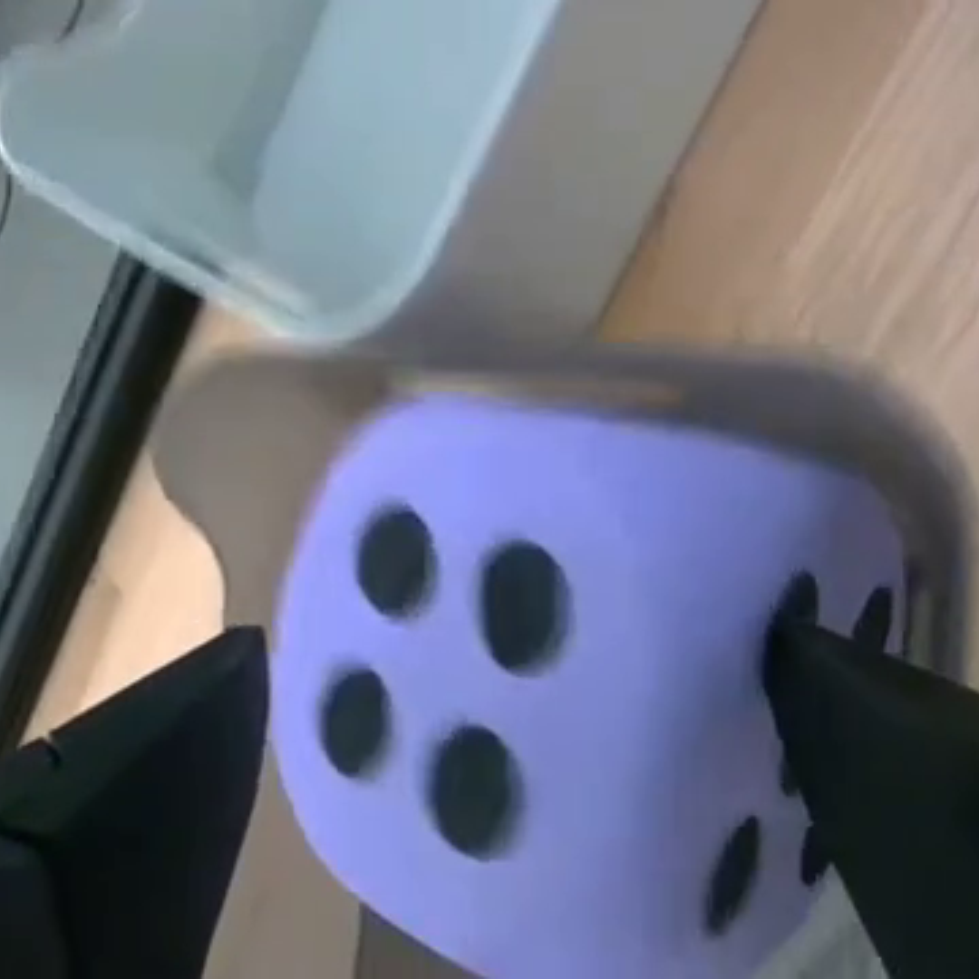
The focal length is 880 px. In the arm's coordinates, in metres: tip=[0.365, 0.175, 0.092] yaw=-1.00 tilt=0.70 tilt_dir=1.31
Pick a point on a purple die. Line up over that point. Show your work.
Purple die: at (561, 681)
Going straight down, the gripper lands at: (548, 650)
Error right in the picture ≈ 0.001 m
Error up in the picture ≈ -0.003 m
Picture right, in the arm's axes = (cos(yaw), sin(yaw)) = (cos(-1.00), sin(-1.00)) = (0.540, -0.841)
Picture up, in the arm's axes = (-sin(yaw), cos(yaw)) = (0.841, 0.540)
Move = error right × picture right + error up × picture up = 0.001 × (0.540, -0.841) + (-0.003) × (0.841, 0.540) = (-0.002, -0.002) m
New position = tip + move = (0.365, 0.175) + (-0.002, -0.002) = (0.363, 0.173) m
Length of the move = √((-0.002)² + (-0.002)²) = 0.003 m
Lined up already (within 0.02 m)? 0.003 < 0.02, so yes
